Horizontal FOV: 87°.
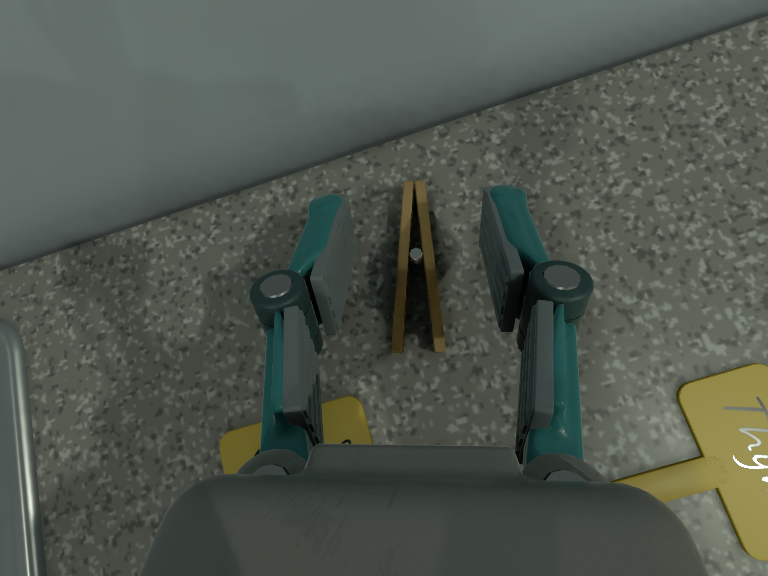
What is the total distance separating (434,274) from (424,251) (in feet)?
0.034

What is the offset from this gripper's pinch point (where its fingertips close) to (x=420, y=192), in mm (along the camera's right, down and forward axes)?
(5, -25, 33)

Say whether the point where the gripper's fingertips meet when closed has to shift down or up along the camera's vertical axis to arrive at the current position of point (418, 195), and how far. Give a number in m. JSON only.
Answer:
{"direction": "up", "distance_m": 0.023}

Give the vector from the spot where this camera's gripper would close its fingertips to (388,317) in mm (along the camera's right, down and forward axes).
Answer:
(-9, 28, 35)

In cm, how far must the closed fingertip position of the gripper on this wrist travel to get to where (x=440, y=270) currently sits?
3.9

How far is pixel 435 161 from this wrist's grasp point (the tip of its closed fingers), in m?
0.063

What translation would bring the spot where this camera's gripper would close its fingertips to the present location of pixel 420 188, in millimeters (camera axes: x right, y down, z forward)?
(5, -26, 34)

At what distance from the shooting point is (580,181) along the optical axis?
17.2 cm

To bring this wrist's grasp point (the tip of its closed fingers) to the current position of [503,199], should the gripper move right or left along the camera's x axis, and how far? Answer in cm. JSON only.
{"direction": "right", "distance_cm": 2.6}

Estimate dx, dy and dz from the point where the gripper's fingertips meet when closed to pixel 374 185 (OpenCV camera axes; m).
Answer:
(-0.015, -0.031, 0.047)

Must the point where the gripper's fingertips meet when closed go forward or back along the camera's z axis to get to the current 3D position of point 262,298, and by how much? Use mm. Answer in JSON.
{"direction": "back", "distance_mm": 33}

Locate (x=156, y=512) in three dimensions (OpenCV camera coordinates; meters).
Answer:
(-0.093, 0.092, 0.165)

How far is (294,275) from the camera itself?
4.25 inches

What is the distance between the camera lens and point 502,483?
55 mm

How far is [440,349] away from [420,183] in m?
0.069

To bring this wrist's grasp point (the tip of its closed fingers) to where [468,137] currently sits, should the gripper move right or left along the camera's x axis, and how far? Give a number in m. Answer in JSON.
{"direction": "right", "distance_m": 0.027}

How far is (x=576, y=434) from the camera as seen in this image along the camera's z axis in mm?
77

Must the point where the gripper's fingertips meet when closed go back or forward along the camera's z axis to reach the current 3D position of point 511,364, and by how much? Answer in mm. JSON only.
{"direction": "forward", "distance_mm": 26}

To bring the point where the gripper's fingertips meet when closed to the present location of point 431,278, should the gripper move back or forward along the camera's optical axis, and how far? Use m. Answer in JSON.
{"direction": "forward", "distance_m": 0.026}
